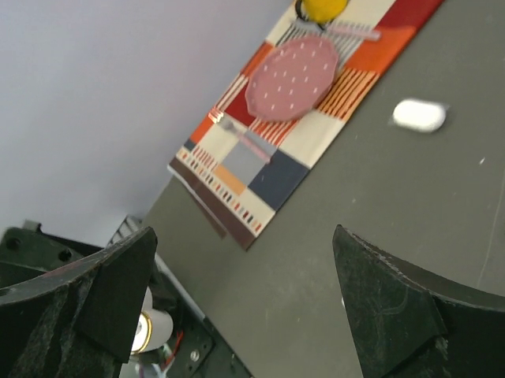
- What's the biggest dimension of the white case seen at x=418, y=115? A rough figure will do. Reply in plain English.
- I'd put the white case seen at x=418, y=115 at 7 centimeters.
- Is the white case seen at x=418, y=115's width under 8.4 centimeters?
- Yep
